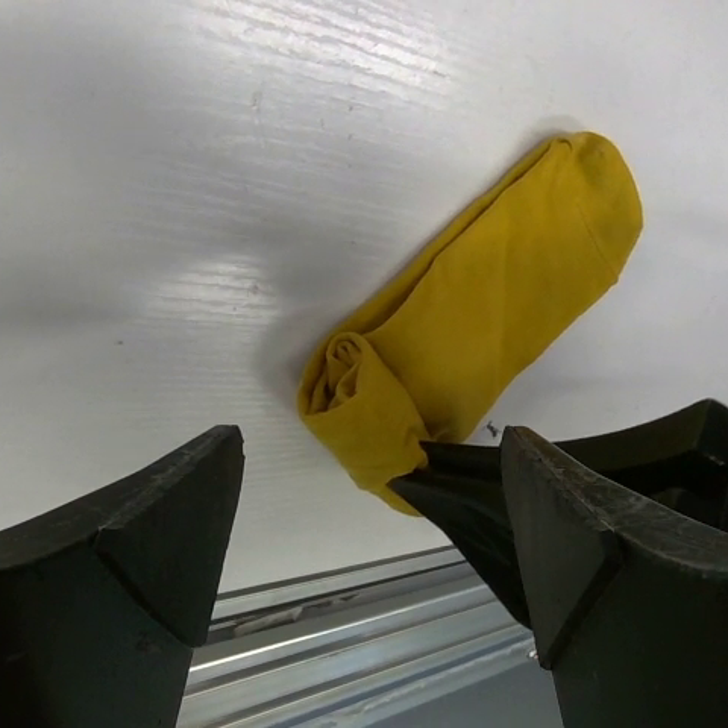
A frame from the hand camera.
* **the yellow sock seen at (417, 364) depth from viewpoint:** 23.6 cm.
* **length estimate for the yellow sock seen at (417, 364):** 16.5 cm.
